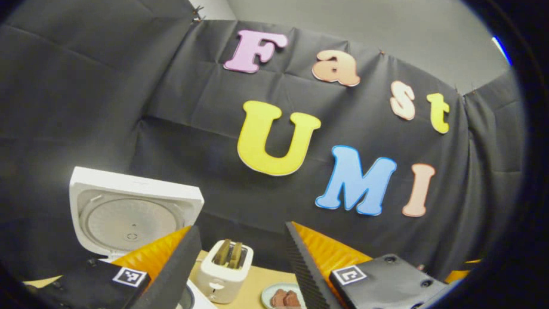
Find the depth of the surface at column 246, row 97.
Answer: About 83.6cm.
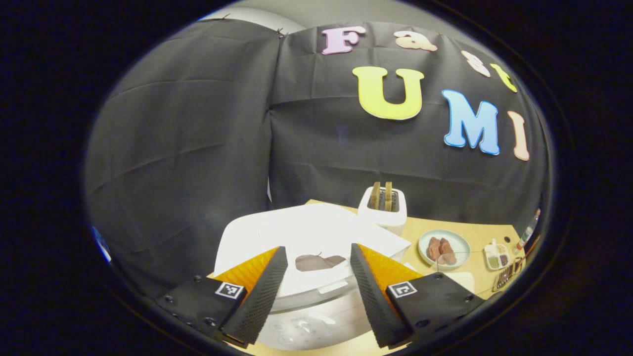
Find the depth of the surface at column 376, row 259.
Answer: About 10.8cm.
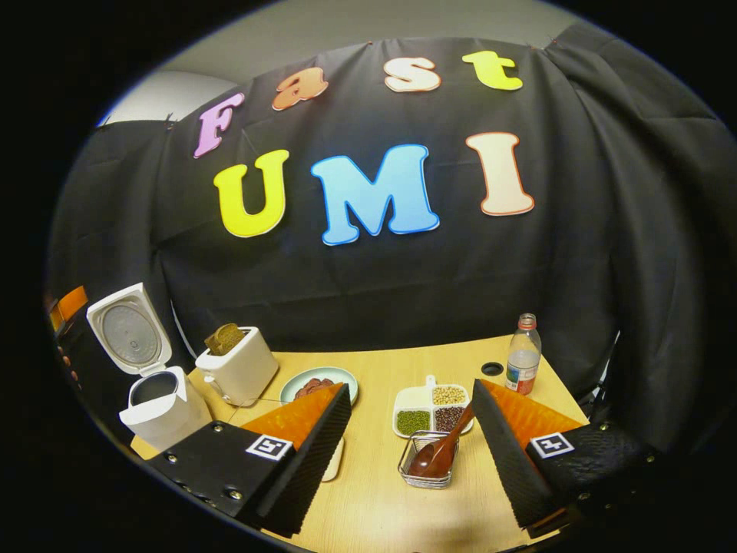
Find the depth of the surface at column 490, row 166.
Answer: About 58.3cm.
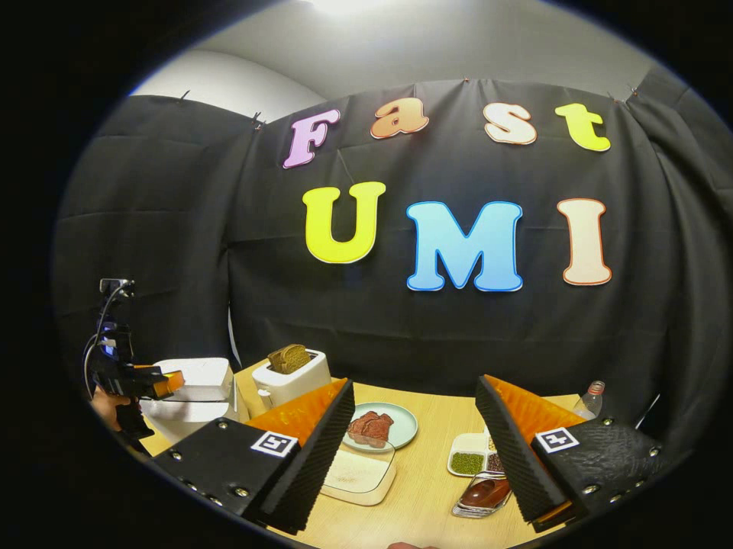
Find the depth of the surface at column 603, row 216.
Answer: About 46.2cm.
